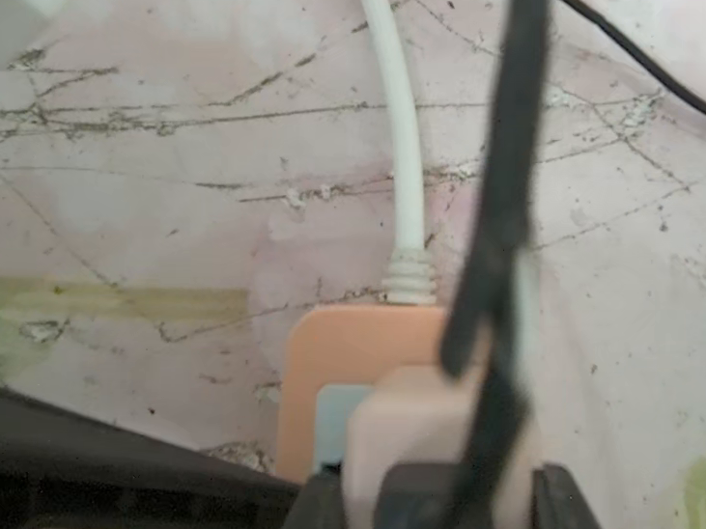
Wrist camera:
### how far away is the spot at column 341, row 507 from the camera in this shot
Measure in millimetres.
The camera is 92 millimetres from the spot at column 341, row 507.

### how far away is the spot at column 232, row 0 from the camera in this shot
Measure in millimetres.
The camera is 179 millimetres from the spot at column 232, row 0.

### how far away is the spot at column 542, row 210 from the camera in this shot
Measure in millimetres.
The camera is 165 millimetres from the spot at column 542, row 210.

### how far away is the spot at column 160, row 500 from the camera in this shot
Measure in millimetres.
The camera is 106 millimetres from the spot at column 160, row 500.

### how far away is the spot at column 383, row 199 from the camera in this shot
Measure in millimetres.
The camera is 171 millimetres from the spot at column 383, row 199.

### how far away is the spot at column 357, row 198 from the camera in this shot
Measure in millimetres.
The camera is 172 millimetres from the spot at column 357, row 198.

